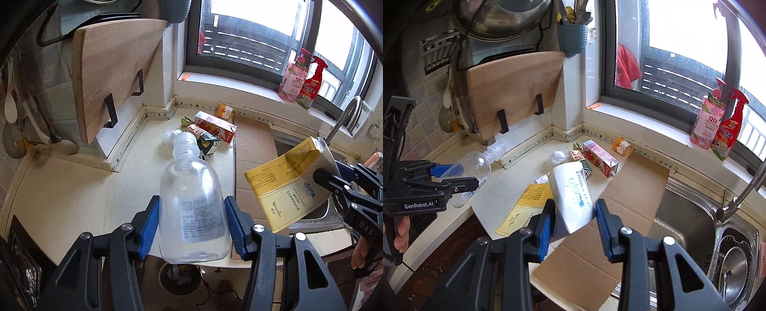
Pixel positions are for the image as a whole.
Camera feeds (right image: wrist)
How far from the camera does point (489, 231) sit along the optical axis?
316mm

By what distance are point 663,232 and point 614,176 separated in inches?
13.49

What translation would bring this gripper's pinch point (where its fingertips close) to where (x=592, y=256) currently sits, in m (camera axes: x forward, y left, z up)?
(0.144, -0.036, -0.166)

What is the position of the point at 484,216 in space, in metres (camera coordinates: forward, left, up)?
(0.346, 0.263, -0.154)

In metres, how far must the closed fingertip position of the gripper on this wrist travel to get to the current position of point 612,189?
0.300

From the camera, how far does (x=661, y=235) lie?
0.469 metres

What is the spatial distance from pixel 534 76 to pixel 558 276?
1.678 ft

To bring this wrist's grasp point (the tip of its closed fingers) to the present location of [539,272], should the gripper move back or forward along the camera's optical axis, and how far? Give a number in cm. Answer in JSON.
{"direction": "forward", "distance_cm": 11.4}

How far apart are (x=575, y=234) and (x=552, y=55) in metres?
0.491

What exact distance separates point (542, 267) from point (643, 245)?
283 millimetres

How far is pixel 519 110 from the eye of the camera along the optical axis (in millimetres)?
415

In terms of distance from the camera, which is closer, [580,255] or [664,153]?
[580,255]

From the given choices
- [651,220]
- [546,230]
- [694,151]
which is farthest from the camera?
[694,151]

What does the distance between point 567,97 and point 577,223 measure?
49.5 centimetres

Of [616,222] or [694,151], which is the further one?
[694,151]

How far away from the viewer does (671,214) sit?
0.451 meters

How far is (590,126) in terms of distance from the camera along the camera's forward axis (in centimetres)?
62.0

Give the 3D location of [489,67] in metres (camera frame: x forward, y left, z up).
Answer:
(0.232, 0.189, 0.213)

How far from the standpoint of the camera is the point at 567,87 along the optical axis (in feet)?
1.560

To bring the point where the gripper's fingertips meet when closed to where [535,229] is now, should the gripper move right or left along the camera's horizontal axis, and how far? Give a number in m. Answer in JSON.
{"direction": "left", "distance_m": 0.026}

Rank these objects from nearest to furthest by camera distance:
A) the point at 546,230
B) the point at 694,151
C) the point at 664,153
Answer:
the point at 546,230, the point at 694,151, the point at 664,153

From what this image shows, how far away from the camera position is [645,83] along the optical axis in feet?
3.456

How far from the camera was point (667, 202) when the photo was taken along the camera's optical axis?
0.446 metres

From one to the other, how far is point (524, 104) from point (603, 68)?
1.349ft

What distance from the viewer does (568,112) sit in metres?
0.545

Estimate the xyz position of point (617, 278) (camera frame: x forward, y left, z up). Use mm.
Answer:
(230, -89, -242)

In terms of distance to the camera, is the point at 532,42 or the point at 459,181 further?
the point at 532,42
